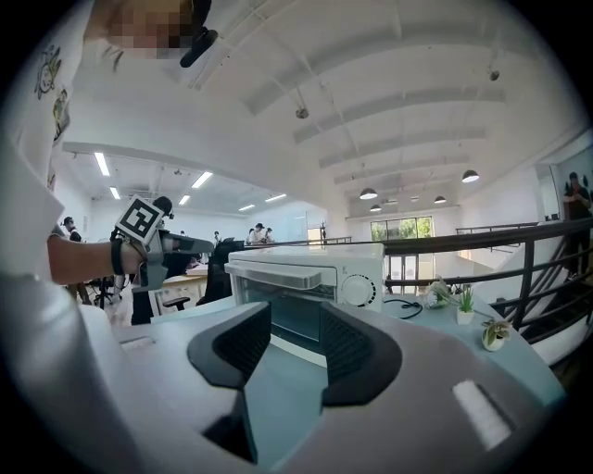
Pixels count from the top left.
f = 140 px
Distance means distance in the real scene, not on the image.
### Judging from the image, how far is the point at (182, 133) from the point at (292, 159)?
The vector from the point at (182, 133) to the point at (292, 159) has a length of 2.58 m.

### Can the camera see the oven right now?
Yep.

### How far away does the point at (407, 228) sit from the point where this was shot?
The estimated depth of the point at (407, 228) from the camera is 4.54 m.

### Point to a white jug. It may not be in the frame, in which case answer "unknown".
unknown

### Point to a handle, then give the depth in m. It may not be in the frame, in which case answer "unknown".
(279, 276), 0.24 m

